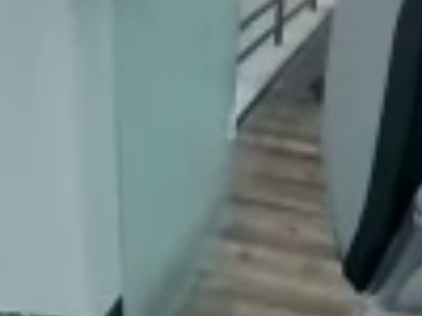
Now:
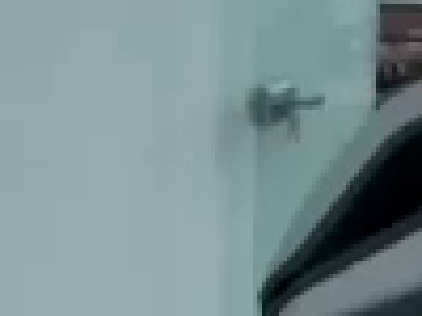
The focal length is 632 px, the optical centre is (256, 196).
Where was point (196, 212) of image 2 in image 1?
[46, 58]
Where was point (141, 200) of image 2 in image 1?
out of view
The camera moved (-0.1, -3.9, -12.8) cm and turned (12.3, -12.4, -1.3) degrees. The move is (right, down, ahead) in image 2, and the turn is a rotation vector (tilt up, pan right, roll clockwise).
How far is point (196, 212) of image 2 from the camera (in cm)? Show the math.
Match in image 1: (46, 58)
Lens distortion: too large to triangulate
Depth ≈ 123.1 cm
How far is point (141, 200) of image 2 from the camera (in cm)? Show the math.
Match in image 1: out of view, so can't triangulate
Depth ≈ 108.1 cm
